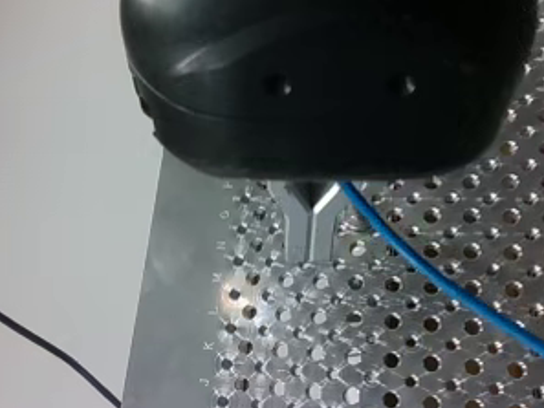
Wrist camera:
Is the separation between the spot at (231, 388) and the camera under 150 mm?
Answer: No
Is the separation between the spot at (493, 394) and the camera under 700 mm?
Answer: Yes
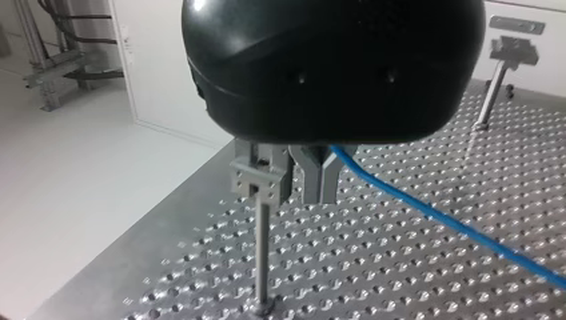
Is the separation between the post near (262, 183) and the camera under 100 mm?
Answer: No
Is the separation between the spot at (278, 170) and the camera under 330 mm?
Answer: Yes
